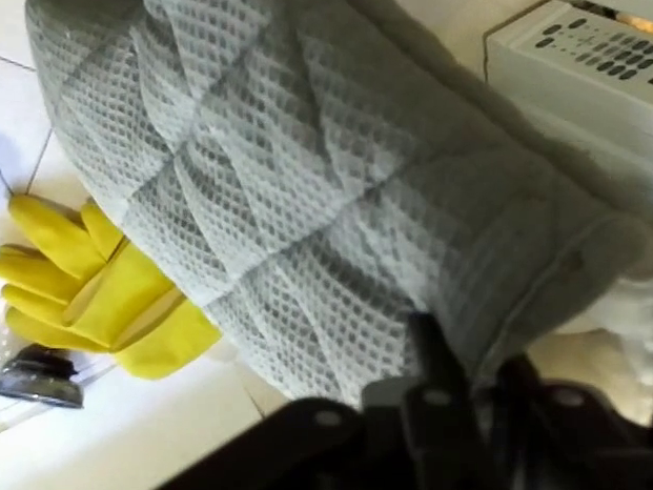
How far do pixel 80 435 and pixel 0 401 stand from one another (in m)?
0.085

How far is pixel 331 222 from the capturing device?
173 millimetres

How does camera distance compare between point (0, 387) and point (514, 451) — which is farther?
point (0, 387)

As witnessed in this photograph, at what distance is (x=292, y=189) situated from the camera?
0.180 meters

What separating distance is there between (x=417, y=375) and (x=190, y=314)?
0.556 meters

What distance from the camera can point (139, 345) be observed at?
666 millimetres

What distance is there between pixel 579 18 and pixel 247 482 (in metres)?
0.670

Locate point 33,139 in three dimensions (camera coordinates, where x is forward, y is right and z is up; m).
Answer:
(0.591, -0.224, 0.080)

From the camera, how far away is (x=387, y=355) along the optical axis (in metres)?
0.166

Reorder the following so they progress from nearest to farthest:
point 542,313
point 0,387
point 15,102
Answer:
1. point 542,313
2. point 15,102
3. point 0,387

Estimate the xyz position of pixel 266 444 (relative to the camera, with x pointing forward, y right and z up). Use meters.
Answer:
(0.112, -0.009, -0.029)

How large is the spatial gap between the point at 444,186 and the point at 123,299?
53.2 cm

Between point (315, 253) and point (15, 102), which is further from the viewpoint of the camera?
point (15, 102)

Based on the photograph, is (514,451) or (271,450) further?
(514,451)

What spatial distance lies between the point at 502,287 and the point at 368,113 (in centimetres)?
4.8

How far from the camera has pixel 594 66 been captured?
0.633m

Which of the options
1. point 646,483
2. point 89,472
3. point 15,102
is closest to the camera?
point 646,483

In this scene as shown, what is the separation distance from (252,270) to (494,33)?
1.919 ft

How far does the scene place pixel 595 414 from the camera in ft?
0.404

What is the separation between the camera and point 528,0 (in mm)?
731

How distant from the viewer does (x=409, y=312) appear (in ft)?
0.532

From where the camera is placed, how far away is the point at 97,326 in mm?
640

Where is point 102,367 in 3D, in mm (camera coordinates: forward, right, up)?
(693, -204, -112)
